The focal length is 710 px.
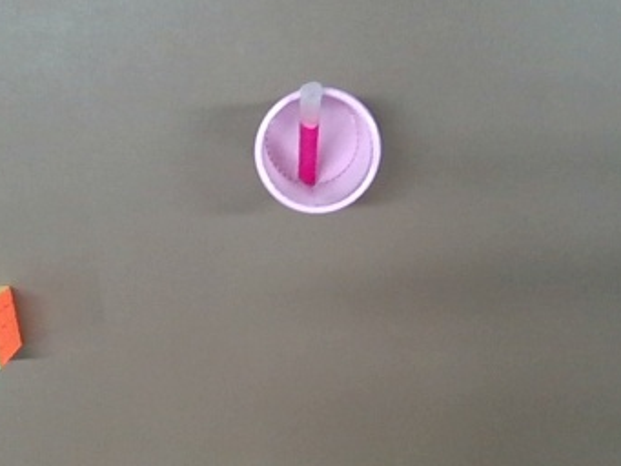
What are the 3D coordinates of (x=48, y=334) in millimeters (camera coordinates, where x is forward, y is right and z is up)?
(635, -243, -93)

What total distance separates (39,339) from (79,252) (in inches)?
3.73

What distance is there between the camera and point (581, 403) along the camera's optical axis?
0.67 meters

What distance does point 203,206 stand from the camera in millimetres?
615

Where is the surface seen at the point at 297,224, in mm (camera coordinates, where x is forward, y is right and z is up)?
(621, -12, 6)

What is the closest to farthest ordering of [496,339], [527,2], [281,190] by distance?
[281,190] < [527,2] < [496,339]

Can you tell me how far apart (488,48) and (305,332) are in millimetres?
288

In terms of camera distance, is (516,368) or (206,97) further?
(516,368)

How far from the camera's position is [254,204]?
2.022ft

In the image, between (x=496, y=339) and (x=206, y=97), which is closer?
(x=206, y=97)

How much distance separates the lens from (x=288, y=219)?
62.0 centimetres

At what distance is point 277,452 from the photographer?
0.67m

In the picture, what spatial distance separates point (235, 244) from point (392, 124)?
0.17 meters

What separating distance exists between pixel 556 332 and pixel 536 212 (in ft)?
0.38

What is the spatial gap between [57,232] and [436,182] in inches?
13.16

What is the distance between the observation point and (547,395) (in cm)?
66.4

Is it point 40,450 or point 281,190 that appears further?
point 40,450

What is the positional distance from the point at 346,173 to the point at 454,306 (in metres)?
0.16

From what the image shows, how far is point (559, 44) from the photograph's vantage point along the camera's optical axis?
0.60m

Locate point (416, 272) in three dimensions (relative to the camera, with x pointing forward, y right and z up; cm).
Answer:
(63.4, 9.3, -3.6)

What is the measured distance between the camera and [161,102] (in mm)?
595

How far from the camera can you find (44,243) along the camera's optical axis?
0.62m

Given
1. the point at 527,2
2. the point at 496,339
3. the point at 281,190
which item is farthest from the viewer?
the point at 496,339
